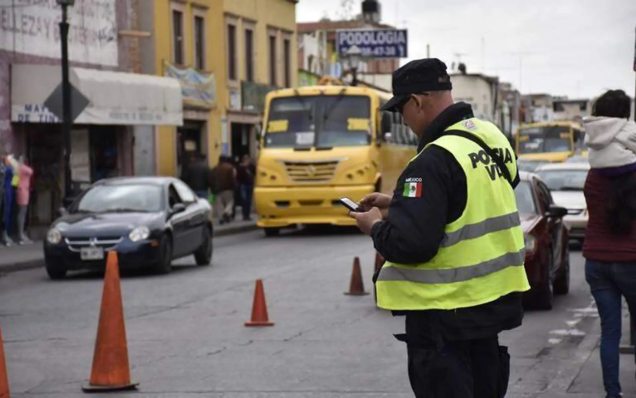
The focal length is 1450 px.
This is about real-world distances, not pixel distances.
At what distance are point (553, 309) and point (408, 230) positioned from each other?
10.8m

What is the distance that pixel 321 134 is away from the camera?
32656 millimetres

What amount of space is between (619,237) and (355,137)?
24.0m

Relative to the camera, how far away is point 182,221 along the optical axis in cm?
2197

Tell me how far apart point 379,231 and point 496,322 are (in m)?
0.56

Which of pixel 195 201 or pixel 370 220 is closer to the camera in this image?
pixel 370 220

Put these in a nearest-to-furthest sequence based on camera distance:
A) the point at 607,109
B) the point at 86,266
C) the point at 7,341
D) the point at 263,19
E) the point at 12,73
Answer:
the point at 607,109 → the point at 7,341 → the point at 86,266 → the point at 12,73 → the point at 263,19

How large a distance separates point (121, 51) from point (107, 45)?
0.90 m

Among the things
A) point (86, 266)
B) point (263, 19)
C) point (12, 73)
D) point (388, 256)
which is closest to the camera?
point (388, 256)

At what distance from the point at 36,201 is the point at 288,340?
1911 cm

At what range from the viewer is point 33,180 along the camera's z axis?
30266mm

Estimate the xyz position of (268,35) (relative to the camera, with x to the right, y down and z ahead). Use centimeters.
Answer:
(-171, -563, 4981)

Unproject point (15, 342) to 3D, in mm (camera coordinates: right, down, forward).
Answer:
(-2771, 1310, 13258)

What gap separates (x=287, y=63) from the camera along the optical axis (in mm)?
52344

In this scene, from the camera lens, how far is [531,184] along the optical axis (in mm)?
16688

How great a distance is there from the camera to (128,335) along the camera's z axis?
44.3 feet

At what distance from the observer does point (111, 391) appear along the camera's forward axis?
33.1ft

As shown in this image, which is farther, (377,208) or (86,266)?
(86,266)

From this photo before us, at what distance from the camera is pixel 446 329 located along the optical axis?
17.3 feet

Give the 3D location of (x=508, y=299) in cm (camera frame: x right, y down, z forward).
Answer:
(71, 38, 544)

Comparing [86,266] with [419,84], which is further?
[86,266]

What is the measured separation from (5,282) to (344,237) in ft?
39.1

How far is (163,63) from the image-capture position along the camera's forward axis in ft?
130
